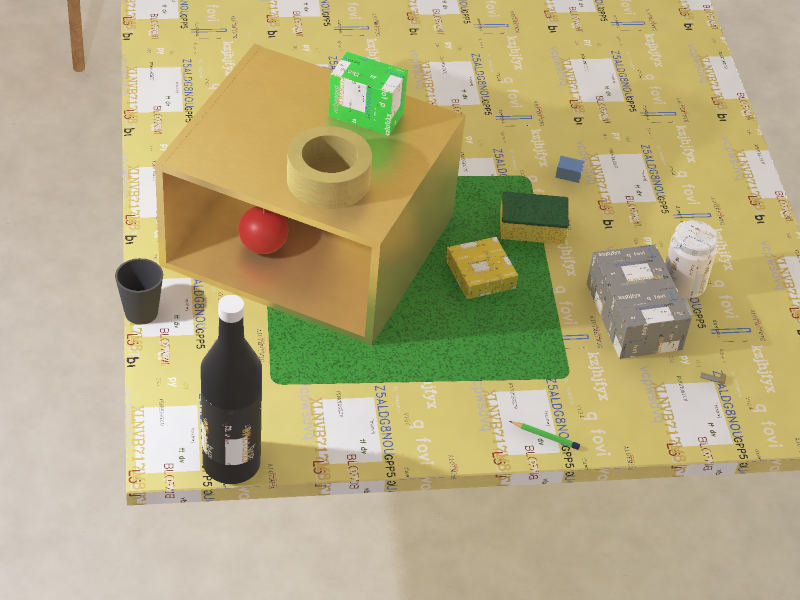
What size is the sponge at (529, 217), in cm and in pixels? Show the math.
Real size ≈ 10.3 cm
Edge pixels: (500, 215), (568, 221)
Apparent size = √((568 - 500)² + (221 - 215)²) = 68 px
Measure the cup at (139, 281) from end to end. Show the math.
Real size ≈ 9.2 cm
Edge pixels: (139, 258), (139, 324)
Apparent size = 324 - 258 = 66 px
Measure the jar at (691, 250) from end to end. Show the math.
Real size ≈ 10.9 cm
Edge pixels: (679, 293), (700, 222)
Apparent size = √((700 - 679)² + (293 - 222)²) = 74 px
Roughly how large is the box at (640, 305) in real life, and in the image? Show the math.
Real size ≈ 16.6 cm
Edge pixels: (616, 249), (661, 352)
Apparent size = √((661 - 616)² + (352 - 249)²) = 112 px
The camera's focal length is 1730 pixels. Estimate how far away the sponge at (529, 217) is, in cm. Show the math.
Depth = focal length × real size / apparent size = 1730 × 10.3 / 68 = 262.0 cm
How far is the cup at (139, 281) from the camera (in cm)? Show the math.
Depth = focal length × real size / apparent size = 1730 × 9.2 / 66 = 241.2 cm
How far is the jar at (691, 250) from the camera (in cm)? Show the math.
Depth = focal length × real size / apparent size = 1730 × 10.9 / 74 = 254.8 cm
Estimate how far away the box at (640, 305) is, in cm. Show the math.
Depth = focal length × real size / apparent size = 1730 × 16.6 / 112 = 256.4 cm
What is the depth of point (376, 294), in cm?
235.6
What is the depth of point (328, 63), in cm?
285.6
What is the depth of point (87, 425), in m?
3.323
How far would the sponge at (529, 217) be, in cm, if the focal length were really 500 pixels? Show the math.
Depth = focal length × real size / apparent size = 500 × 10.3 / 68 = 75.7 cm
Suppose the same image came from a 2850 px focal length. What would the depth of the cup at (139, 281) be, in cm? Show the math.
Depth = focal length × real size / apparent size = 2850 × 9.2 / 66 = 397.3 cm
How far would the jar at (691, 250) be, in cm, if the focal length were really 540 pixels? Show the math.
Depth = focal length × real size / apparent size = 540 × 10.9 / 74 = 79.5 cm
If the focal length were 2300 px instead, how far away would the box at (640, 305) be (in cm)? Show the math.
Depth = focal length × real size / apparent size = 2300 × 16.6 / 112 = 340.9 cm
